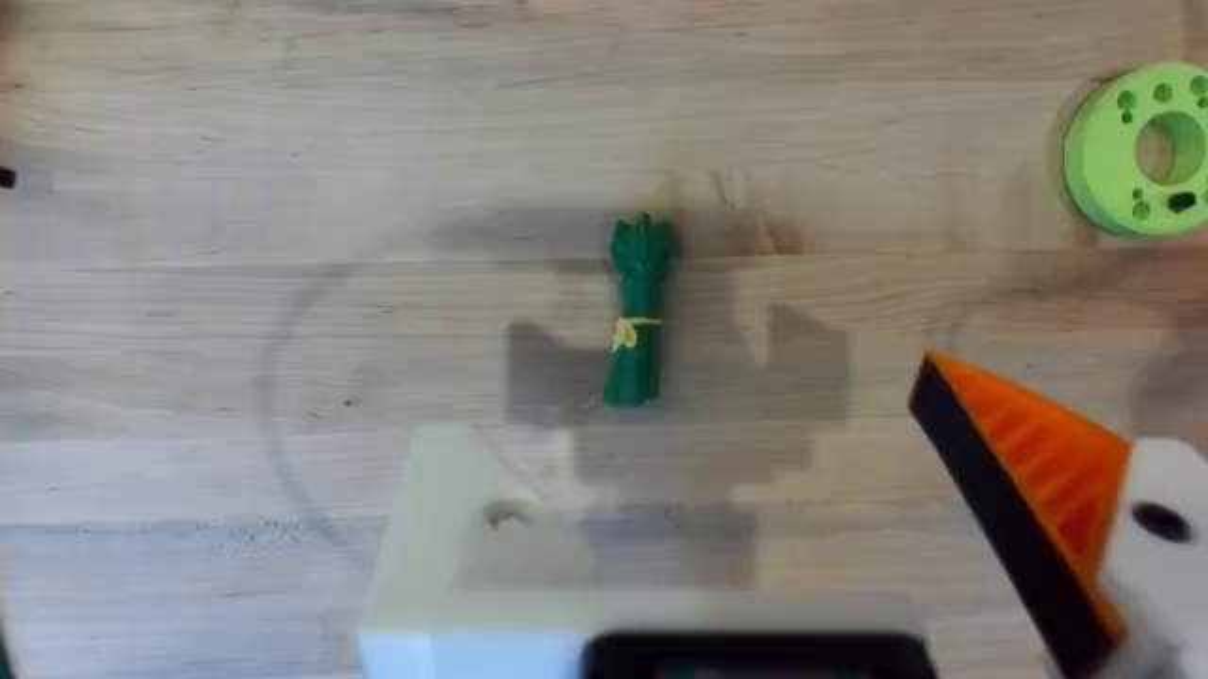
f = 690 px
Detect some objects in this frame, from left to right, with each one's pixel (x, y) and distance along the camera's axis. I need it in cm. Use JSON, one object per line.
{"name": "green toy asparagus bundle", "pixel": [644, 248], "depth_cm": 34.8}
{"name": "green plastic ring", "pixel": [1103, 178], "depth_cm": 35.7}

